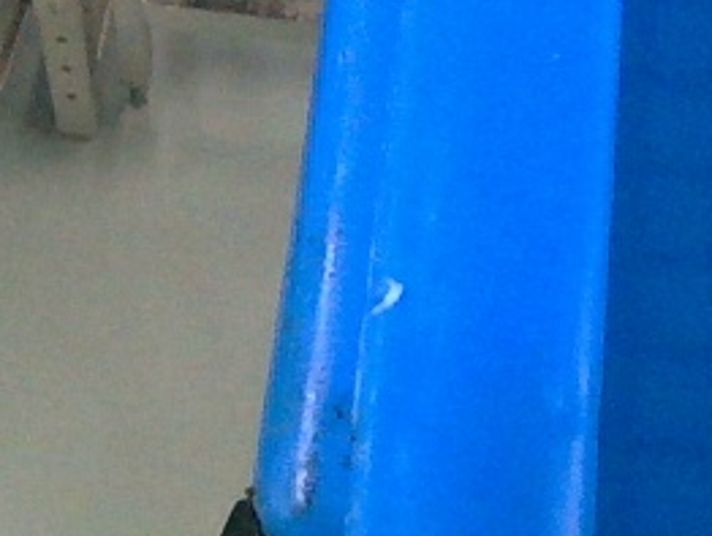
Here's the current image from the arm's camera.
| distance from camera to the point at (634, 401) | 9.5in |
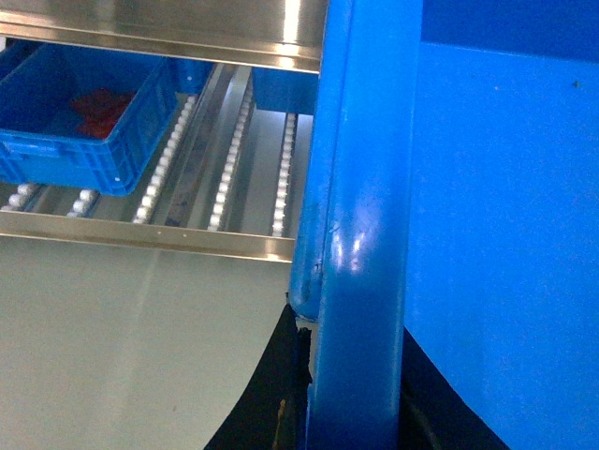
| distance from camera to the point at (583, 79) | 10.2in |
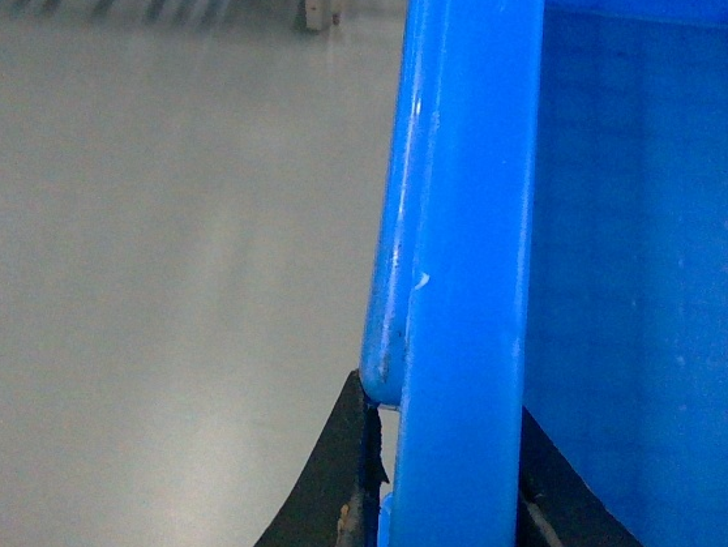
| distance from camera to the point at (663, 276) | 8.7in |
